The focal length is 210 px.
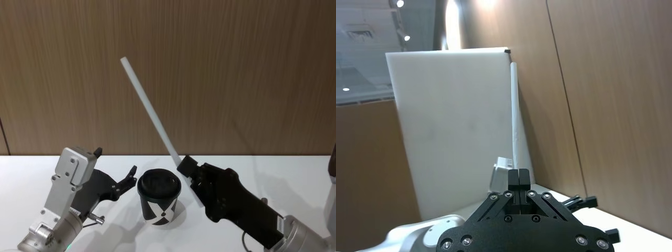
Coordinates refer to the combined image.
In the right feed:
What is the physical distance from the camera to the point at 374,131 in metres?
0.777

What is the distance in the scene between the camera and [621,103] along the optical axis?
50.1cm

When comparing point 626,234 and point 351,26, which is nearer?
point 626,234

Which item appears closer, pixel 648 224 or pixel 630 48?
pixel 630 48

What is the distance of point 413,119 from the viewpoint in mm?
825

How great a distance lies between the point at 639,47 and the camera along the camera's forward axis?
436mm

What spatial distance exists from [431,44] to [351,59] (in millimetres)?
1254

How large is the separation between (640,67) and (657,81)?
0.165ft

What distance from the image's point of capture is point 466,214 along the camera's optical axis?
0.834m

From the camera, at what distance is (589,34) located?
1.805ft

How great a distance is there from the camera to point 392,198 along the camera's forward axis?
0.789 metres

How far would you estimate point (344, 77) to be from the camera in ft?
10.331

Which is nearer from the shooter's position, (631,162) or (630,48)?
(630,48)

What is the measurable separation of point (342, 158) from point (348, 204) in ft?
0.551

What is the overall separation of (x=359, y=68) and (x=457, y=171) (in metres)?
3.325

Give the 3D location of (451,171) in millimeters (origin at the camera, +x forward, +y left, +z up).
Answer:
(872, 225, -194)

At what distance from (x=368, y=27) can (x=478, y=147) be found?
3.185 meters

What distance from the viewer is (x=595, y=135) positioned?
1.976 feet

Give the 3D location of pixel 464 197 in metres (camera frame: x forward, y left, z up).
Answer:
(0.888, 0.176, -0.307)

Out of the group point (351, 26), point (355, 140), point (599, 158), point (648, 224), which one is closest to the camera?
point (648, 224)

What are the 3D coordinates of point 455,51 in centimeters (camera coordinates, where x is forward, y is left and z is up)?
(90.2, 22.0, 32.9)

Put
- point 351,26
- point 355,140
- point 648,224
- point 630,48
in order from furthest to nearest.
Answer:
point 351,26, point 355,140, point 648,224, point 630,48

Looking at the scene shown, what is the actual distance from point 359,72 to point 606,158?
12.512 ft
